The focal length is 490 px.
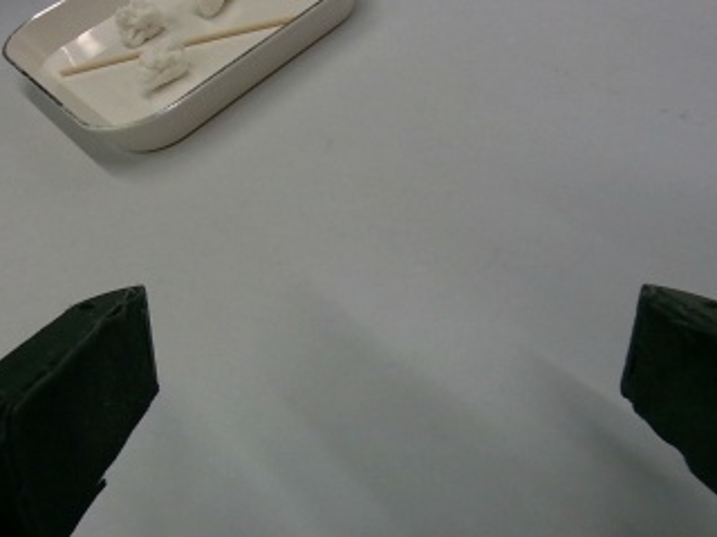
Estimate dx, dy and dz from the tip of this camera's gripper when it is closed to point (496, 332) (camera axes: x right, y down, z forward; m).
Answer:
(0.030, 0.010, 0.013)

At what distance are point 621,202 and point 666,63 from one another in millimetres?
69

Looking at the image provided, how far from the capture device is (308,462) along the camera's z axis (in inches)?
4.53

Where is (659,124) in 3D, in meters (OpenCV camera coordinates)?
(0.096, -0.046, 0.157)

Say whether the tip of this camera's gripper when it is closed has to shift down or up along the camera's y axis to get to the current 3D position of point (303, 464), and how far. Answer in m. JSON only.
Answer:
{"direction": "down", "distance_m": 0.040}

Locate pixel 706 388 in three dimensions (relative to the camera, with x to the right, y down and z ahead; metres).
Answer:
(0.050, 0.017, 0.071)

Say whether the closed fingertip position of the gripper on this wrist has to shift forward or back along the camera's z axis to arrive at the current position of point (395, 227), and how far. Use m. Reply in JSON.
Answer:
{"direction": "forward", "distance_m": 0.039}

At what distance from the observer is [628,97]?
16.6cm

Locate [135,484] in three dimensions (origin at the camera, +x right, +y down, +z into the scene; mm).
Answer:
(-56, 54, 119)

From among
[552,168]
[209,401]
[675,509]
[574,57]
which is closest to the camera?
[675,509]

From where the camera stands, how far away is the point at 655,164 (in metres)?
0.148

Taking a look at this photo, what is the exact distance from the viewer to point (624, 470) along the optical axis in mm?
103

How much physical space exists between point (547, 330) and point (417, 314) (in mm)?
33

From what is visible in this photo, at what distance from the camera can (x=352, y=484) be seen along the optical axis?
4.36 inches

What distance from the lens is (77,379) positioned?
65 mm

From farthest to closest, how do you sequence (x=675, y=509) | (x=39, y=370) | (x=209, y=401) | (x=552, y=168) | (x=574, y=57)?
(x=574, y=57), (x=552, y=168), (x=209, y=401), (x=675, y=509), (x=39, y=370)

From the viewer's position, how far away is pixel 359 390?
0.405 ft

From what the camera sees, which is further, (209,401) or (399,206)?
(399,206)

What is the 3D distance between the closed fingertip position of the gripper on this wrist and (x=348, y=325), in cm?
2.5

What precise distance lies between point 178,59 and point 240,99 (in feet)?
0.159

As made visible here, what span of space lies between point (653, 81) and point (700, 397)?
0.136 metres

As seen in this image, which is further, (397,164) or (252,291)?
(397,164)

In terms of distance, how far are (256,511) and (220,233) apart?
8.9cm

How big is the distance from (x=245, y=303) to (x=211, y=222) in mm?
38

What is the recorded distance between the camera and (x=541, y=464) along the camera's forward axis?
0.349 feet

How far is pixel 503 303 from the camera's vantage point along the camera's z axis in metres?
0.130
